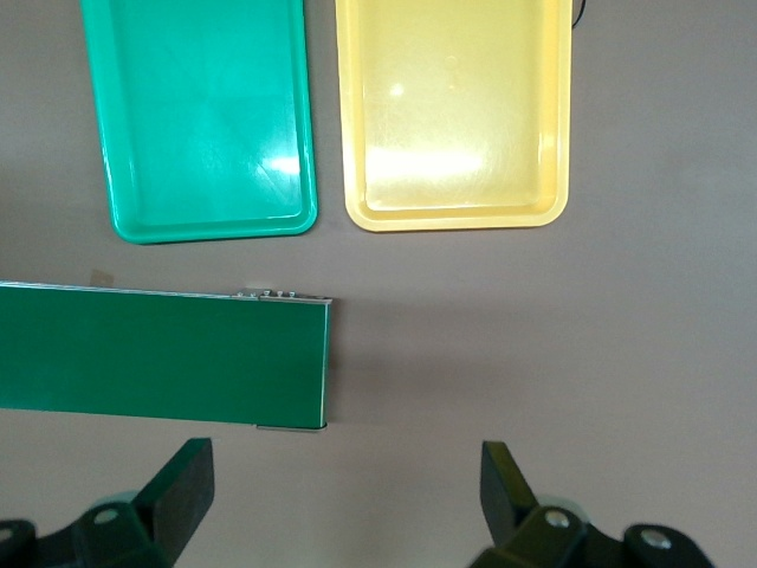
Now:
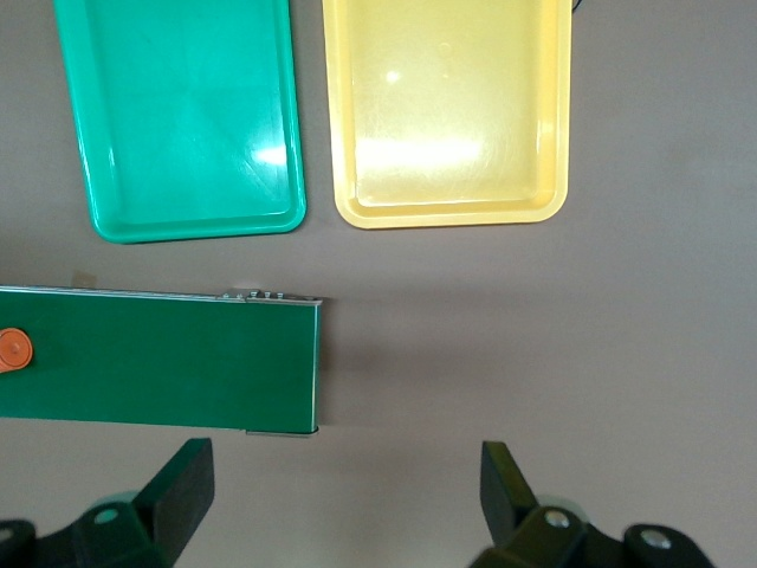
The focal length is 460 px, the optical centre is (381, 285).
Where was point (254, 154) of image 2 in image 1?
[268, 160]
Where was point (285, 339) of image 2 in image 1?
[296, 336]
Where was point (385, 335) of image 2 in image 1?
[391, 335]
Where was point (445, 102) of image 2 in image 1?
[451, 112]
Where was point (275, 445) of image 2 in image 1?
[282, 442]
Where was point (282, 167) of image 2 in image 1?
[294, 174]
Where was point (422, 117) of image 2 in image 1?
[429, 126]
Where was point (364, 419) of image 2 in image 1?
[371, 417]
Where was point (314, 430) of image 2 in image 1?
[322, 425]
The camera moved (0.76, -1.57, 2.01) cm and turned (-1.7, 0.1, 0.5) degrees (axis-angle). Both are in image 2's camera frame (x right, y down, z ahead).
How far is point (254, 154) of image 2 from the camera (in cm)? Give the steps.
Same point in image 1: (268, 160)
Lens distortion: small
Corrected for the turn = (268, 160) rotated by (1.7, -0.1, -0.5) degrees = (265, 146)
Shift in x = 265 - 254 = 11 px
Pixels from centre = 265 - 381 = -116 px
Depth = (focal length · move right - pixels from centre · move ahead) / shift = (460 · 0.76 - (-116) · 2.01) / 11 = (349.6 - (-233.16)) / 11 = 582.76 / 11 = 53.0 cm
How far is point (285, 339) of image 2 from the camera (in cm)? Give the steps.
Same point in image 1: (296, 336)
Lens distortion: small
Corrected for the turn = (296, 336) rotated by (1.7, -0.1, -0.5) degrees = (296, 323)
Shift in y = 323 - 339 = -16 px
Pixels from centre = 323 - 285 = 38 px
Depth = (focal length · move down - pixels from centre · move ahead) / shift = (460 · (-1.57) - 38 · 2.01) / (-16) = (-722.2 - 76.38) / (-16) = -798.58 / (-16) = 49.9 cm
